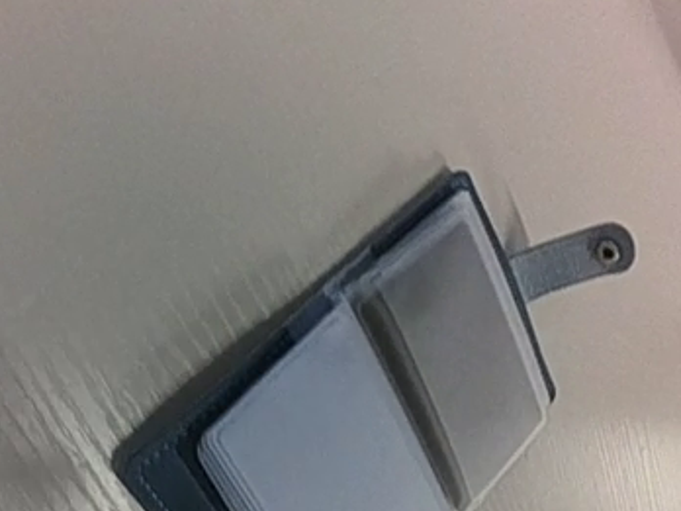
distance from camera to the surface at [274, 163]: 188 mm
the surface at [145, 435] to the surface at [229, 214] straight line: 62 mm
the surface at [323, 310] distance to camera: 186 mm
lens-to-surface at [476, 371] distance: 220 mm
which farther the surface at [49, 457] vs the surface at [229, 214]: The surface at [229, 214]
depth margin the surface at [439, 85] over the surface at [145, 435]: 92 mm
